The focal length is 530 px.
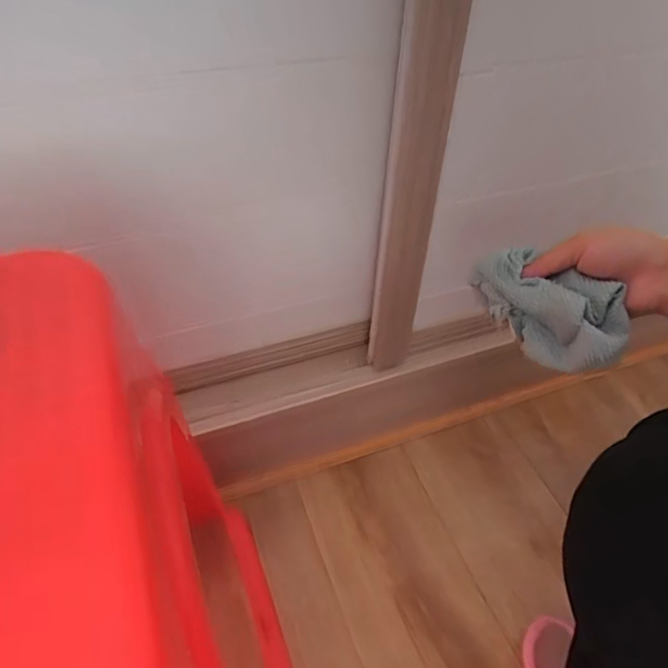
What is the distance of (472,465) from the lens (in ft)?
2.554

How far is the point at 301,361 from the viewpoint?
68.3cm

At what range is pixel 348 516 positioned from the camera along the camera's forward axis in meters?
0.695

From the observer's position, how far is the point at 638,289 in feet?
1.278

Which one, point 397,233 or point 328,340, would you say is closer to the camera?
point 397,233

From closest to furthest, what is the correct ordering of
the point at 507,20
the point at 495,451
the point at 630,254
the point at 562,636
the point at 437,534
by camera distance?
the point at 630,254, the point at 507,20, the point at 562,636, the point at 437,534, the point at 495,451

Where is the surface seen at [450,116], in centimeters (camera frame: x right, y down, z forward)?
(10.3, -19.3, 46.8)

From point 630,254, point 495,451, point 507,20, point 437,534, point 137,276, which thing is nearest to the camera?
point 630,254

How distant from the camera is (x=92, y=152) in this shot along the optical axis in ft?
1.269

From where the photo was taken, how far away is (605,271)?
15.86 inches

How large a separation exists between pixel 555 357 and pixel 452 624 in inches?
14.77

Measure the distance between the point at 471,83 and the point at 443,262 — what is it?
0.205 metres

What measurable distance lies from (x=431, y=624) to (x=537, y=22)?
64.2 cm

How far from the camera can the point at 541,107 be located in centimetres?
53.3

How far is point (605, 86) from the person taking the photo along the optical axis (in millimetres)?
562

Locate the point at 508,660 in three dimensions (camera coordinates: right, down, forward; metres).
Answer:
(0.197, 0.367, 0.594)

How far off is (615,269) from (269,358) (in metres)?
0.401

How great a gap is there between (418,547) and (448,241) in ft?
1.285

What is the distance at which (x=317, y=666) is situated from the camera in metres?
0.584

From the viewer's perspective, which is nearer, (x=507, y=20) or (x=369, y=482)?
(x=507, y=20)

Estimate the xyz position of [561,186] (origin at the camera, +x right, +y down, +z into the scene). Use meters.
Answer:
(0.267, -0.172, 0.618)

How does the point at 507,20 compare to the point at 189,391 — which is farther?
the point at 189,391

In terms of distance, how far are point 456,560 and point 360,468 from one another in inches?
6.70
